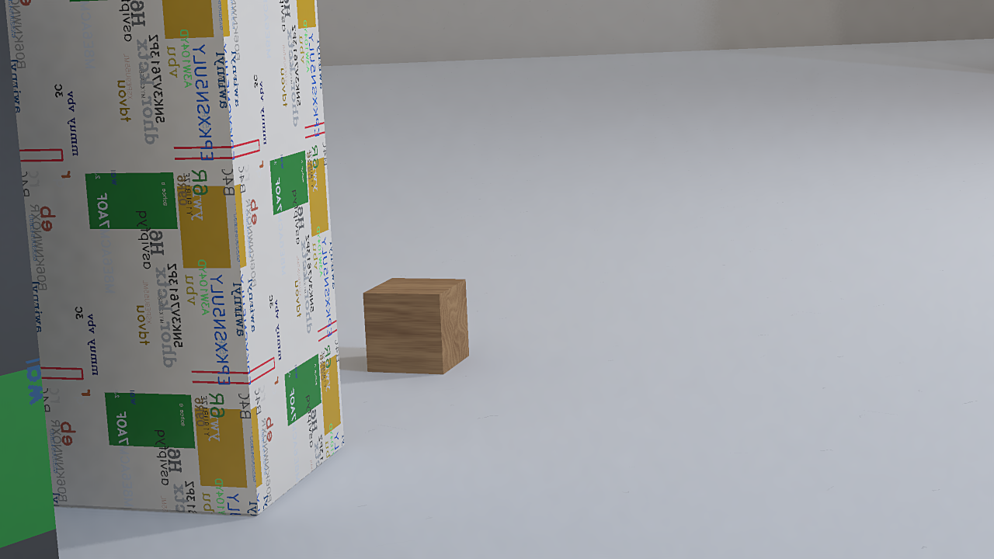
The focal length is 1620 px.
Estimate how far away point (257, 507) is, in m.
0.45
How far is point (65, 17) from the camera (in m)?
0.43
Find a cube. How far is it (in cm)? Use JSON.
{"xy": [416, 325], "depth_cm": 59.9}
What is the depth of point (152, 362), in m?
0.45
